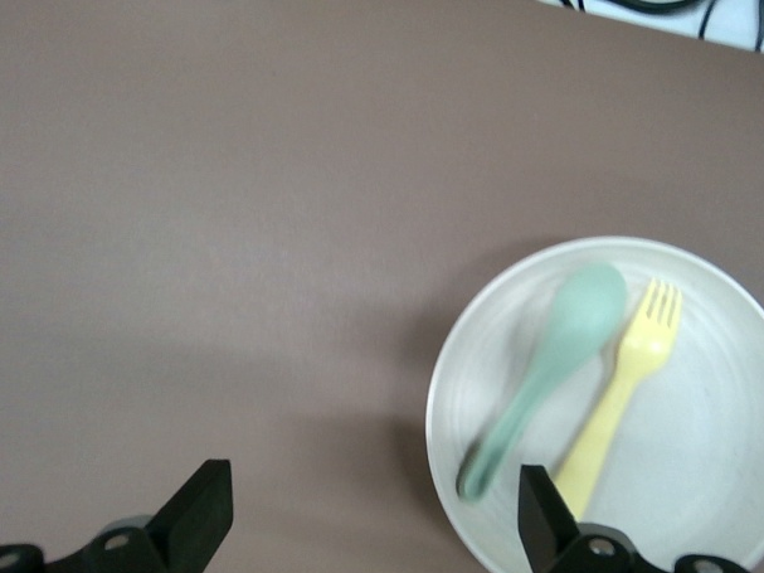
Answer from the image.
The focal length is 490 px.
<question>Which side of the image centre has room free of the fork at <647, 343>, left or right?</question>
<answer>left</answer>
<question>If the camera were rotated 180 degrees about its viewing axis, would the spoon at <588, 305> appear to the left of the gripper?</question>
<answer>yes</answer>
